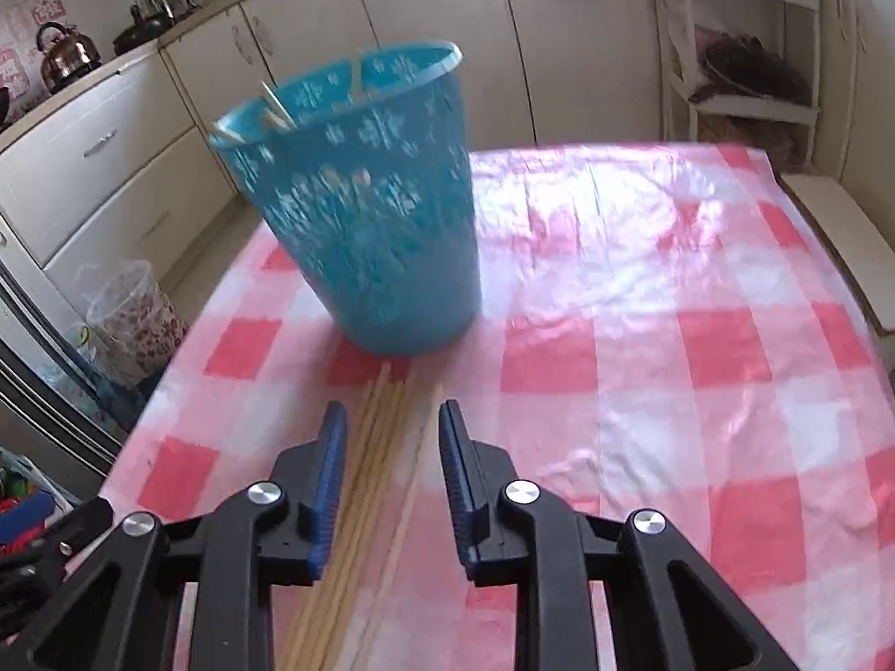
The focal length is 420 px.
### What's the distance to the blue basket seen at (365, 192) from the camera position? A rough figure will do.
17 centimetres

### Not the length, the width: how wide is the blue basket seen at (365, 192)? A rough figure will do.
10 centimetres

